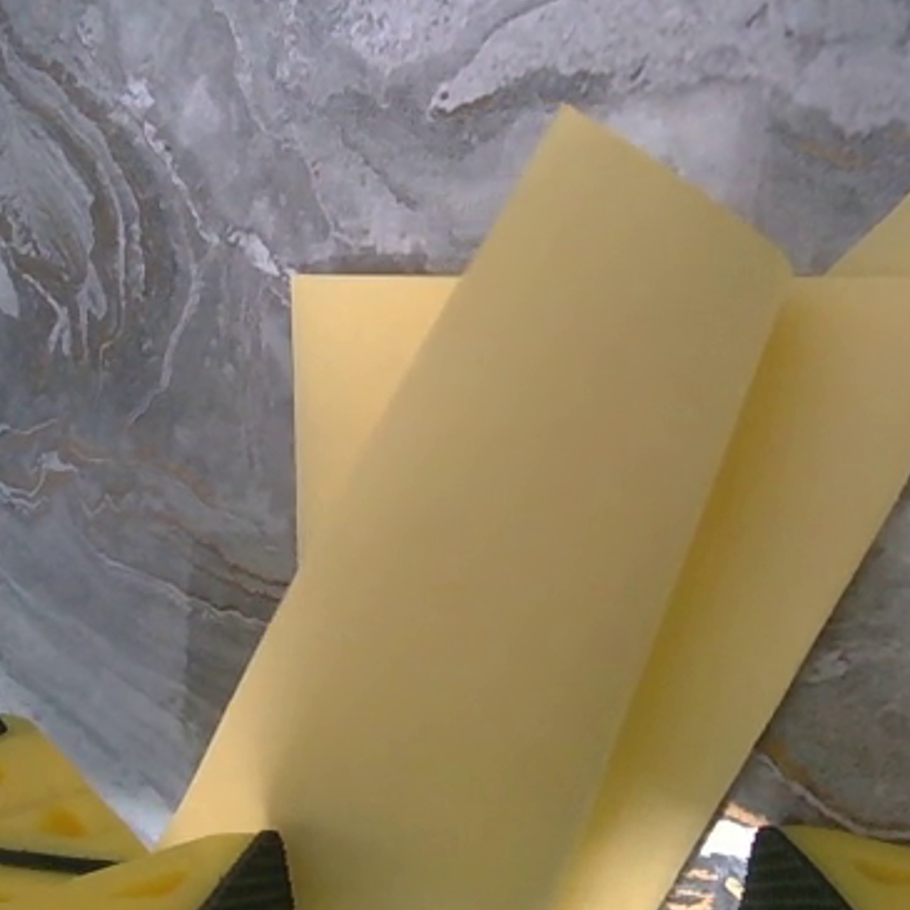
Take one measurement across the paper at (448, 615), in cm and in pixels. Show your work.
True span ≈ 3.6 cm
Edge pixels: (302, 561), (636, 686)
Span in pixels = √((636 − 302)² + (686 − 561)²) = 357 px
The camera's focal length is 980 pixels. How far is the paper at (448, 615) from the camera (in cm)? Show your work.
Distance = focal length × true span / span in pixels = 980 × 3.6 / 357 = 9.9 cm
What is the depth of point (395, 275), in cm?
11.2
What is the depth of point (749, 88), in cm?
8.4
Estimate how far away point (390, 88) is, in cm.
10.8
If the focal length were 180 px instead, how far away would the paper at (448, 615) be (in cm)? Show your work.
Distance = focal length × true span / span in pixels = 180 × 3.6 / 357 = 1.8 cm
